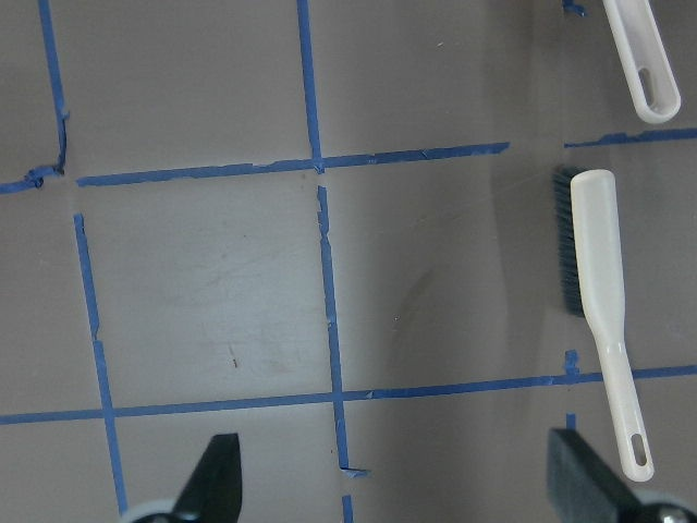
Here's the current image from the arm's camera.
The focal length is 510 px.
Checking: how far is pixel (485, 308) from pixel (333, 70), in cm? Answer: 27.3 centimetres
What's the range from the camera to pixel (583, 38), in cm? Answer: 46.0 centimetres
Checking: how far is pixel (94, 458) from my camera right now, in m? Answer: 0.553 metres
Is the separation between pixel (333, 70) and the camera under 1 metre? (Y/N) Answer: Y
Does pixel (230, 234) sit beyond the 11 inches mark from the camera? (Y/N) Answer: Y
